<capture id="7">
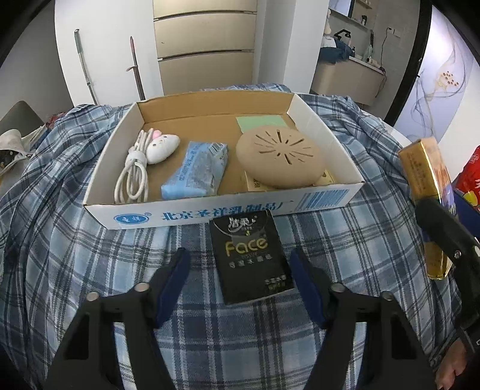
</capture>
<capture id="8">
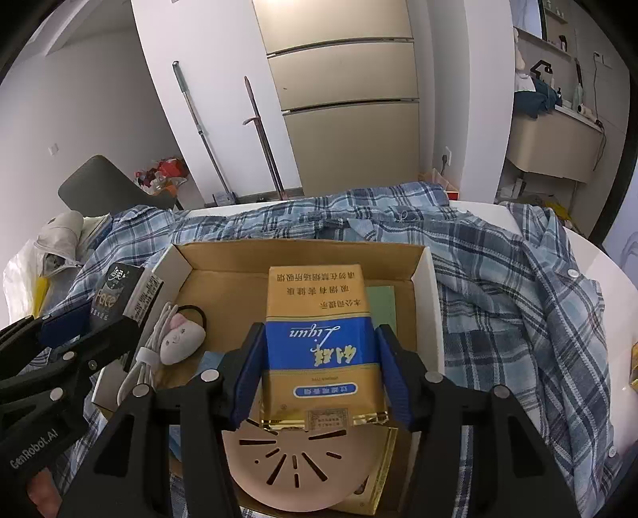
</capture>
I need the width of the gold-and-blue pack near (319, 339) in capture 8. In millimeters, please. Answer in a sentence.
The gold-and-blue pack near (319, 339) in capture 8 is roughly 52 mm across.
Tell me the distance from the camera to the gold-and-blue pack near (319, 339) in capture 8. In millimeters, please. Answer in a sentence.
The camera's distance to the gold-and-blue pack near (319, 339) in capture 8 comes out to 113 mm.
